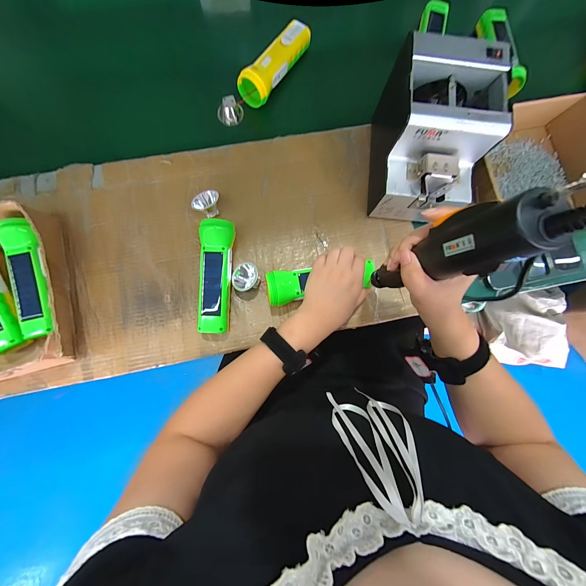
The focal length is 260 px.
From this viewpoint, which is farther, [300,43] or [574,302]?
[574,302]

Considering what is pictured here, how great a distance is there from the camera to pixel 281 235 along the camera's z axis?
0.431 m

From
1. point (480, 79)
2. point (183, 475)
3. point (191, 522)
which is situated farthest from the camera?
point (480, 79)

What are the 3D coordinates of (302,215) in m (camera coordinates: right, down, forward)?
(0.016, -0.128, 0.435)

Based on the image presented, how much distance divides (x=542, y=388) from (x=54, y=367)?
1.795 metres

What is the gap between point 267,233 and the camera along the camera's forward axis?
1.412ft

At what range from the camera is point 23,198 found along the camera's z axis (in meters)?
0.414

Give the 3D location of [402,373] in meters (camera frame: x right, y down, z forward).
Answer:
(0.196, 0.143, 0.467)

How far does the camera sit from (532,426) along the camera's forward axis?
29.9 centimetres

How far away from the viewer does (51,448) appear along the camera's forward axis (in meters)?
1.116

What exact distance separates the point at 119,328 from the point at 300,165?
38.5 cm

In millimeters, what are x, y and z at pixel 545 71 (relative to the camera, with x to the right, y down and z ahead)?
(873, -765, 908)

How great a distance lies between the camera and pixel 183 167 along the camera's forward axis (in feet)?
1.421

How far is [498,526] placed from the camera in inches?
6.36

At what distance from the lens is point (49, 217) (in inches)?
15.61

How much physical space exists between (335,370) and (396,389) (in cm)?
11.5

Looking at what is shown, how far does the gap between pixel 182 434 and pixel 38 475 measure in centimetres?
138.7

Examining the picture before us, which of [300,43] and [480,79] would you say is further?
[300,43]

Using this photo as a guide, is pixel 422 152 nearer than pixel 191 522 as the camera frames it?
No

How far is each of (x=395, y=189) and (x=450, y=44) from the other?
0.567ft

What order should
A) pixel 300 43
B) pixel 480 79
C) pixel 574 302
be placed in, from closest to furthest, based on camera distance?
1. pixel 480 79
2. pixel 300 43
3. pixel 574 302

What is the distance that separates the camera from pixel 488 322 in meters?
1.037

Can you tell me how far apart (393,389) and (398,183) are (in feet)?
1.116
